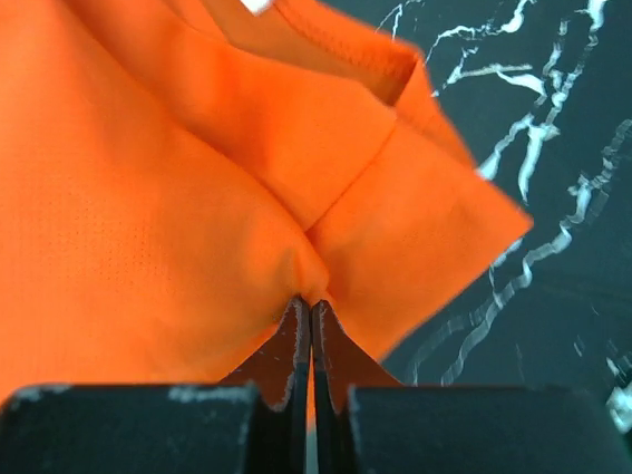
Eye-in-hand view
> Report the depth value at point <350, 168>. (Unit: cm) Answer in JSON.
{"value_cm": 14.8}
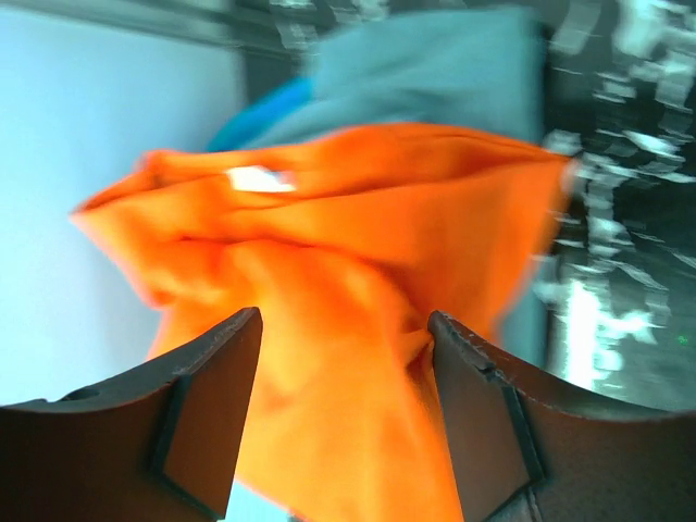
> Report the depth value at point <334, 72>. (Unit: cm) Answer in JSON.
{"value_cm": 22.0}
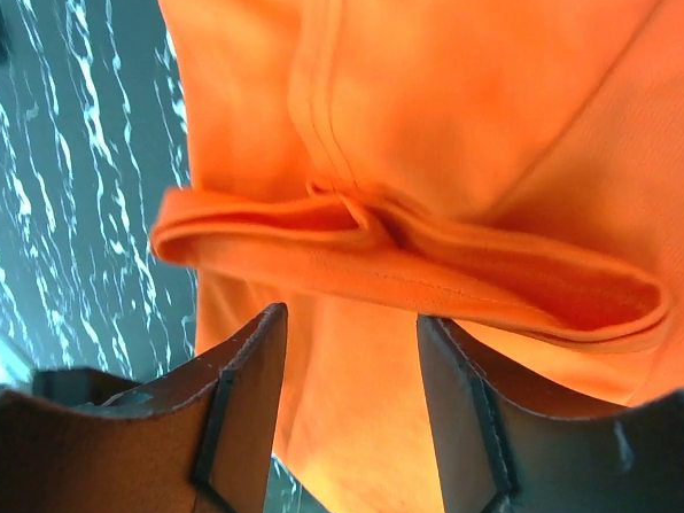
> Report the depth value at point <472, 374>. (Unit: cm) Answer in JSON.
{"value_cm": 8.7}
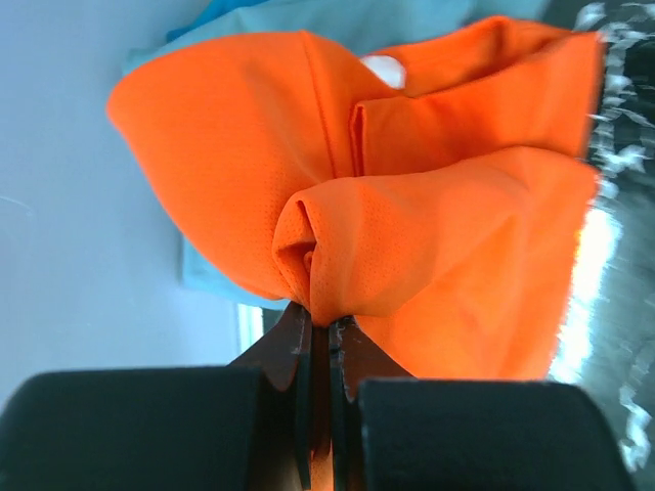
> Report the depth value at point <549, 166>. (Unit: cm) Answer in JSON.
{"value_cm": 21.0}
